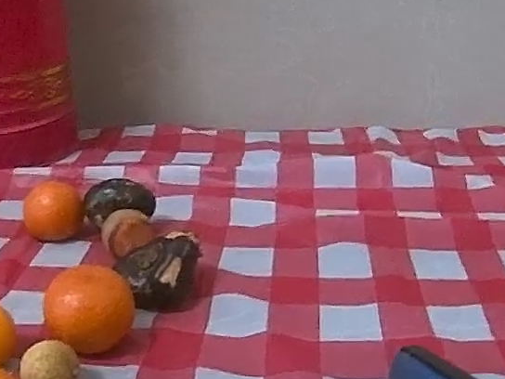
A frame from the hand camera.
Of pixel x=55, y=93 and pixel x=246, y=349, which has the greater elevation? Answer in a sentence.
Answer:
Pixel x=55, y=93 is higher.
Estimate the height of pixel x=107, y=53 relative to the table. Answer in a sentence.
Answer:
It's 6.7 cm up.
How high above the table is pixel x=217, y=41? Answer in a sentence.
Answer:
Its height is 7.6 cm.
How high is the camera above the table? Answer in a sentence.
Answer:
The camera is at 19.1 cm.
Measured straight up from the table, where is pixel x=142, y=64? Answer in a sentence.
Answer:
It's 5.4 cm up.
